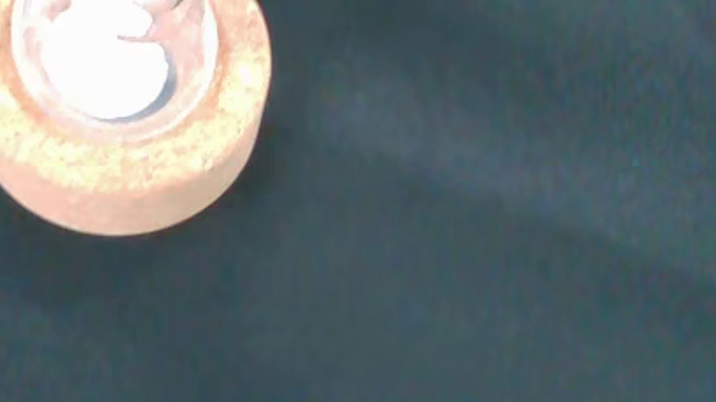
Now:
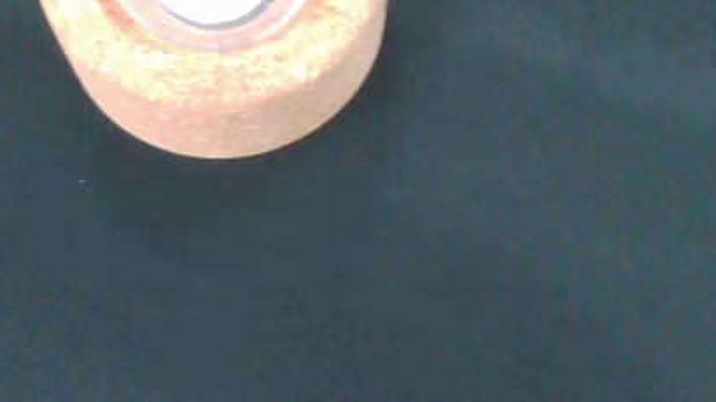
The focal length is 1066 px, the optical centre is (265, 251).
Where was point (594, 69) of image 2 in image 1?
[434, 164]
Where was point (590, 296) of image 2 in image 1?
[435, 356]
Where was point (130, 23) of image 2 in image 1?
[43, 117]
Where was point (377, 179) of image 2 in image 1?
[256, 255]
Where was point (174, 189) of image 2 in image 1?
[75, 263]
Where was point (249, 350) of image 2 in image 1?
out of view
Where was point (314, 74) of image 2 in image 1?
[208, 165]
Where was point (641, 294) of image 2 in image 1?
[475, 354]
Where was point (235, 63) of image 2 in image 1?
[139, 155]
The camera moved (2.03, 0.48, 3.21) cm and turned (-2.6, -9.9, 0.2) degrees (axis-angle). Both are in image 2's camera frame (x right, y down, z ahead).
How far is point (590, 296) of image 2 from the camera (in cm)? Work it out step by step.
In image 1: (435, 356)
Lens distortion: small
Corrected for the turn = (435, 356) rotated by (2.6, 9.9, -0.2) degrees = (631, 310)
Shift in x = 631 - 590 = 41 px
Pixels from centre = 631 - 265 = 366 px
Depth = (focal length * move right - pixels from centre * move ahead) / shift = (1066 * 2.03 - 366 * 3.21) / 41 = (2163.98 - 1174.86) / 41 = 989.12 / 41 = 24.1 cm
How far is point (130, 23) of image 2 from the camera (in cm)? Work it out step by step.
In image 1: (43, 117)
Lens distortion: small
Corrected for the turn = (43, 117) rotated by (2.6, 9.9, -0.2) degrees = (229, 71)
Shift in x = 229 - 130 = 99 px
Pixels from centre = 229 - 265 = -36 px
Depth = (focal length * move right - pixels from centre * move ahead) / shift = (1066 * 2.03 - (-36) * 3.21) / 99 = (2163.98 - (-115.56)) / 99 = 2279.54 / 99 = 23.0 cm
